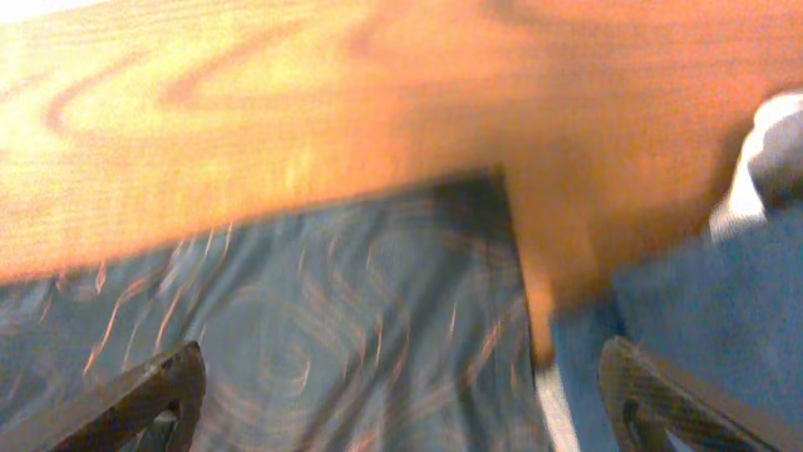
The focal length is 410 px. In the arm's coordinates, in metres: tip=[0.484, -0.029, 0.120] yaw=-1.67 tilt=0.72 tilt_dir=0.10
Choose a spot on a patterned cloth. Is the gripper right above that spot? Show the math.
Patterned cloth: pixel (349, 306)
Where the gripper would land: (439, 353)
Error right in the image ≈ -0.051 m
Error up in the image ≈ 0.025 m
Image right, in the arm's axes = (cos(yaw), sin(yaw)) = (cos(-1.67), sin(-1.67)) = (-0.099, -0.995)
Image up, in the arm's axes = (-sin(yaw), cos(yaw)) = (0.995, -0.099)
Move = error right * image right + error up * image up = -0.051 * (-0.099, -0.995) + 0.025 * (0.995, -0.099) = (0.030, 0.048) m
Goal = tip + move = (0.484, -0.029) + (0.030, 0.048) = (0.514, 0.019) m
Length of the move = sqrt(0.030^2 + 0.048^2) = 0.057 m
Lined up (within 0.02 m)? 0.057 >= 0.02, so no
